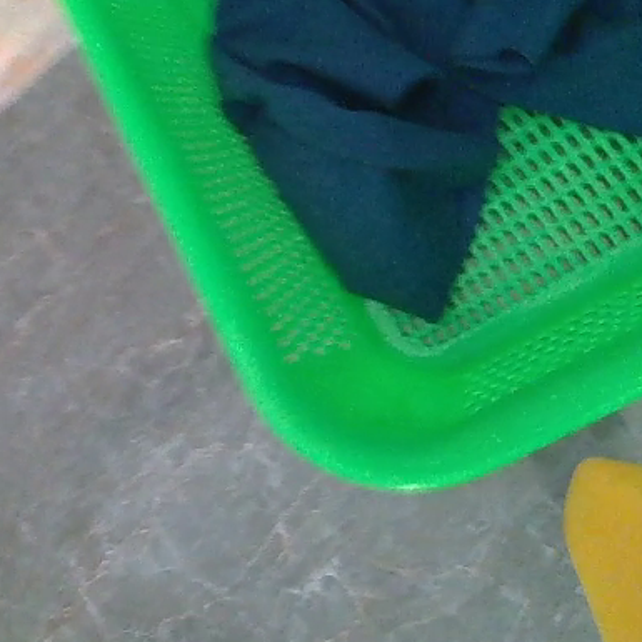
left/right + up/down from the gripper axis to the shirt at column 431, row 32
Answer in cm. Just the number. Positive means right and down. 9, -3
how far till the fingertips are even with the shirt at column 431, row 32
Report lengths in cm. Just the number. 26
